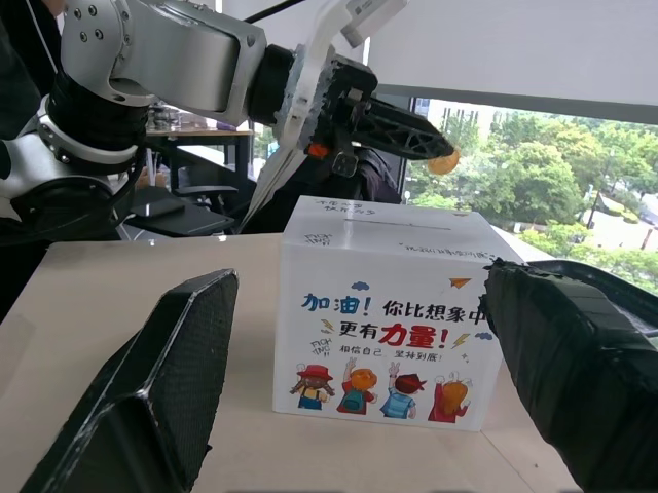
Question: Which is farther away in this picture, the point at x=510, y=269 or the white box seen at x=386, y=313?
(a) the white box seen at x=386, y=313
(b) the point at x=510, y=269
Answer: a

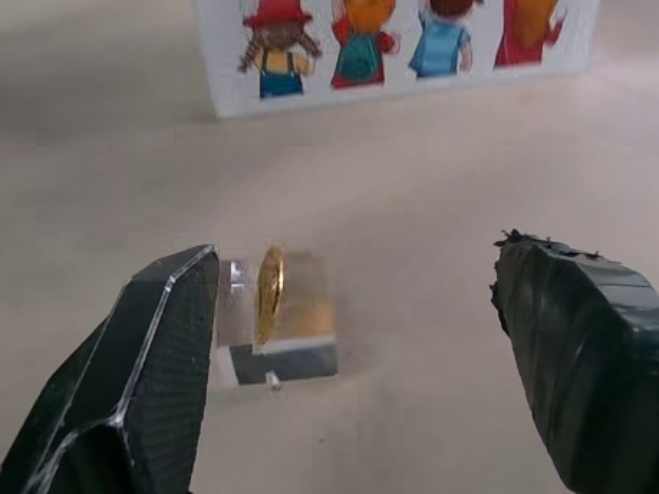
Question: Which is farther away in this picture, the point at x=310, y=345 or the point at x=576, y=402?
(a) the point at x=310, y=345
(b) the point at x=576, y=402
Answer: a

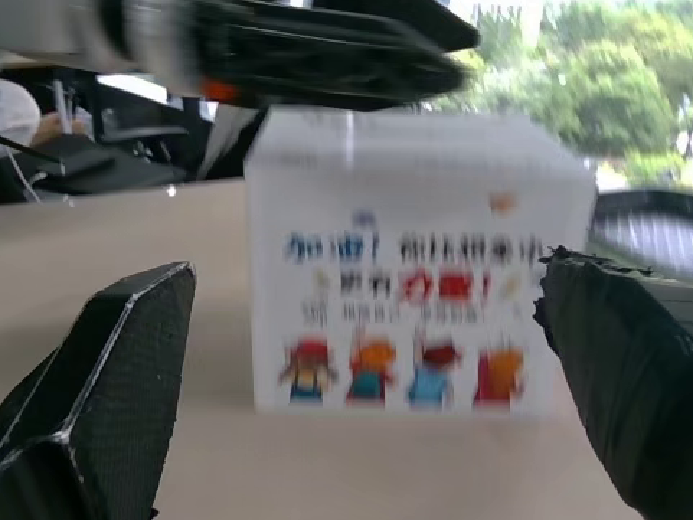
Question: Which is farther away in this picture, the point at x=98, y=460 or the point at x=481, y=296?
(a) the point at x=481, y=296
(b) the point at x=98, y=460
Answer: a

